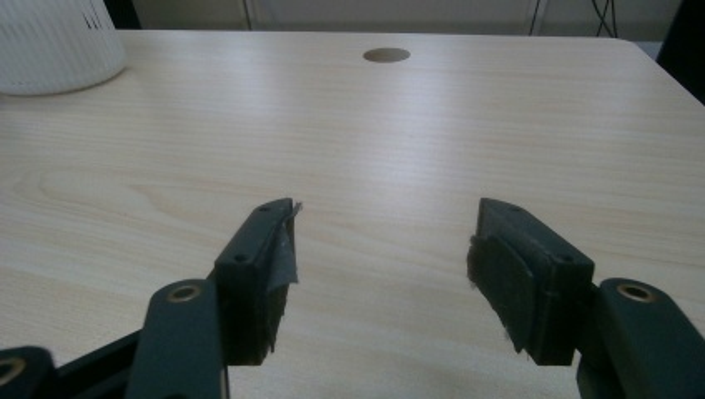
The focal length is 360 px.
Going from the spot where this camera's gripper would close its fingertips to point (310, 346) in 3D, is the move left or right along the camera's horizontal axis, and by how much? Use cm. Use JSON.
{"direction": "left", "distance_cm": 2.5}

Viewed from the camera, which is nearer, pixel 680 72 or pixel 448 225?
pixel 448 225

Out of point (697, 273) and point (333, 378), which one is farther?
point (697, 273)

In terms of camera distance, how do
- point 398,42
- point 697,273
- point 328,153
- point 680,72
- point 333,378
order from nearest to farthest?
point 333,378
point 697,273
point 328,153
point 398,42
point 680,72

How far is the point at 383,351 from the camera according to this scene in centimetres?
13.7

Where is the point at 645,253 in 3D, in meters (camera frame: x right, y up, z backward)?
(0.139, -0.026, -0.169)

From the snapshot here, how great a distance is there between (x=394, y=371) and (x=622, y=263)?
4.70 inches

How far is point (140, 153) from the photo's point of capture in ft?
0.85

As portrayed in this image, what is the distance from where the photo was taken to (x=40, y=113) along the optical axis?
12.64 inches

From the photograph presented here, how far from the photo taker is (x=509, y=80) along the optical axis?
336mm

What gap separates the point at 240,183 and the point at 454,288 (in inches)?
5.59

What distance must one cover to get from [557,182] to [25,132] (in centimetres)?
39.8

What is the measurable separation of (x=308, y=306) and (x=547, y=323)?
0.10 m

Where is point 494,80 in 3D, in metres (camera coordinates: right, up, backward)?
(0.134, 0.111, -0.338)

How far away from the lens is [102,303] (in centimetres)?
16.0

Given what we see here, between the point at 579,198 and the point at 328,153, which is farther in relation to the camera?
the point at 328,153

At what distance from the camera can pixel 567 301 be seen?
70mm

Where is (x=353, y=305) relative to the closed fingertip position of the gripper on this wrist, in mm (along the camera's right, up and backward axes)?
(-8, -38, -41)

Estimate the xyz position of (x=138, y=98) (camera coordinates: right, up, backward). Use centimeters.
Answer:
(-20.0, 9.5, -33.8)

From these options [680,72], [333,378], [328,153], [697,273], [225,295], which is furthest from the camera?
[680,72]

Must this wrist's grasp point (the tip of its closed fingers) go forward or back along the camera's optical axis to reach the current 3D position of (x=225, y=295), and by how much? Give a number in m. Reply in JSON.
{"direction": "back", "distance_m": 0.044}

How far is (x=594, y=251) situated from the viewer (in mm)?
172

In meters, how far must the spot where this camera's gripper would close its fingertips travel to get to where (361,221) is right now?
0.08

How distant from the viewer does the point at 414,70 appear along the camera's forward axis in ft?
1.22

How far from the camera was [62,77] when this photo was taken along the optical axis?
0.34 m

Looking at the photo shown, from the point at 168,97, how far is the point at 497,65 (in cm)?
32.5

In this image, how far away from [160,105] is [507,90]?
311mm
